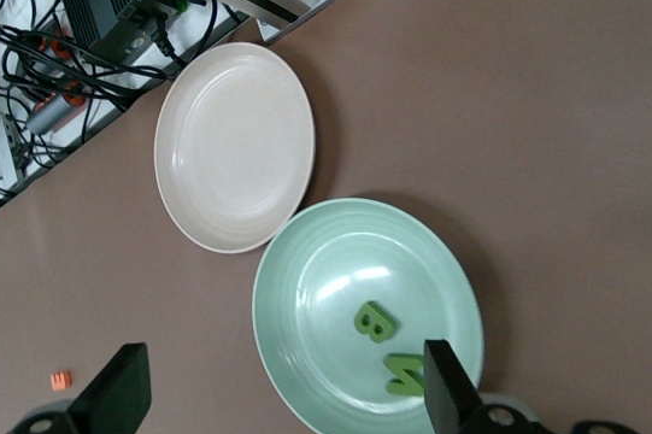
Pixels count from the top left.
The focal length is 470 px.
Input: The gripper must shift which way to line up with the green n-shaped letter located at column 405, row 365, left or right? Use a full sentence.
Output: To center on the green n-shaped letter located at column 405, row 365, the arm must translate right.
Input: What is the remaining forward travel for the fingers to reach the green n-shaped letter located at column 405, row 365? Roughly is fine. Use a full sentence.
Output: The remaining forward travel before the fingers are even with the green n-shaped letter located at column 405, row 365 is 18 cm.
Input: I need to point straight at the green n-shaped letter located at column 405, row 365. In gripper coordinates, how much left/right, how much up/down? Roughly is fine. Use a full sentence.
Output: To line the gripper up with the green n-shaped letter located at column 405, row 365 in its own frame, it should move 8 cm right and 11 cm down.
